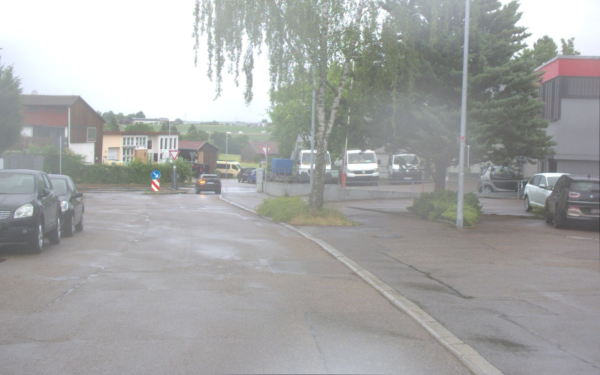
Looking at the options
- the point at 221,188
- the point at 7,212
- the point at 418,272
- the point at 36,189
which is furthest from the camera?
the point at 221,188

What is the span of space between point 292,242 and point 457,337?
14.9 m

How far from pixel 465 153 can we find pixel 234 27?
7.90m

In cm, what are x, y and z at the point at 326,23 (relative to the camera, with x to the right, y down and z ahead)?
(78, -440, 2970)

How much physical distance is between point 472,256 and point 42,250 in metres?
8.15

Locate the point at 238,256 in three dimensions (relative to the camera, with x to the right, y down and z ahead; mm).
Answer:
(-1149, 1395, 20782)

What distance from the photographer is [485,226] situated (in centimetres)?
2945

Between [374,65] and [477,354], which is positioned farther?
[374,65]

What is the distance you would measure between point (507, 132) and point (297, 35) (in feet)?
24.5

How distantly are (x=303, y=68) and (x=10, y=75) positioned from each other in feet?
95.9

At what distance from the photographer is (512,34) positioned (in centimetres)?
3308

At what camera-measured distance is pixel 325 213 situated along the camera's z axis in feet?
107

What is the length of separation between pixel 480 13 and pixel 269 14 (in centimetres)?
634

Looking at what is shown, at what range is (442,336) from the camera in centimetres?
1003

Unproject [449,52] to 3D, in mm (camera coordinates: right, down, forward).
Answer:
(4730, -4053, 33443)

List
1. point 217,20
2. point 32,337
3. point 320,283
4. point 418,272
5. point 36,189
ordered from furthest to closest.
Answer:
point 217,20 → point 36,189 → point 418,272 → point 320,283 → point 32,337

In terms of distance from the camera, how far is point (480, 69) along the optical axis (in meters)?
34.1

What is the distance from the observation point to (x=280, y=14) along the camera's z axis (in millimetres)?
33104

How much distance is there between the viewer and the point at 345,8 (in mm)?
32030

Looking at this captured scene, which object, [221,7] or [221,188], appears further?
[221,188]

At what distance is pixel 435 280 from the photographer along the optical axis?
1551 cm

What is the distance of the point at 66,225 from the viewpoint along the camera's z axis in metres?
22.7

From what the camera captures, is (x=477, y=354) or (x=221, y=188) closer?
(x=477, y=354)
